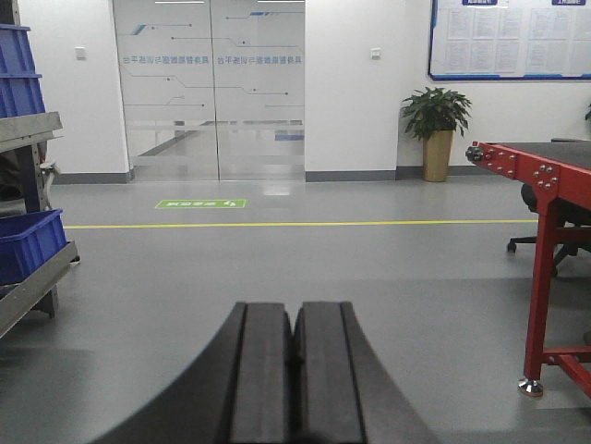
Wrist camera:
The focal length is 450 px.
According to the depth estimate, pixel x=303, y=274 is 8 feet from the camera.
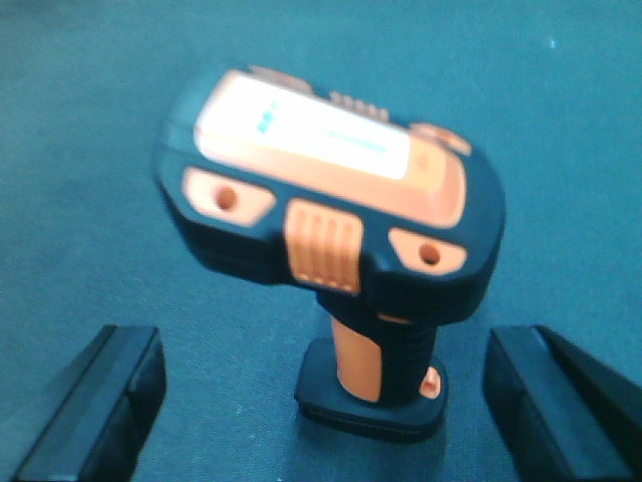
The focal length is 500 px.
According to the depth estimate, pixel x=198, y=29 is 2 feet from the camera.
